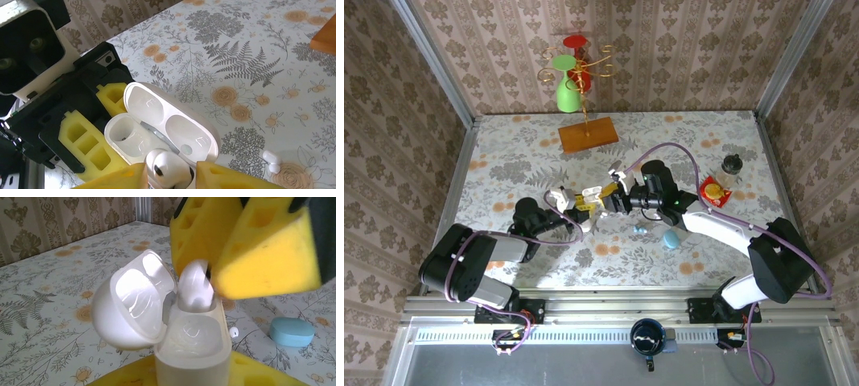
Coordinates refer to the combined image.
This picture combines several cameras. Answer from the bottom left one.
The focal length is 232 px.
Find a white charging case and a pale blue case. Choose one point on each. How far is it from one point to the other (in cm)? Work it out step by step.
White charging case: at (191, 360), depth ≈ 5.8 cm
Pale blue case: at (292, 331), depth ≈ 31.4 cm
Gap across the image ≈ 14.8 cm
Depth gap = 31.4 - 5.8 = 25.6 cm
Distance = √(gap across the image² + depth gap²) = √(14.8² + 25.6²) = 29.6 cm
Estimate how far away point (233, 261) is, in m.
0.082
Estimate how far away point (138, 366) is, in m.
0.078
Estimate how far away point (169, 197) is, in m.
0.812
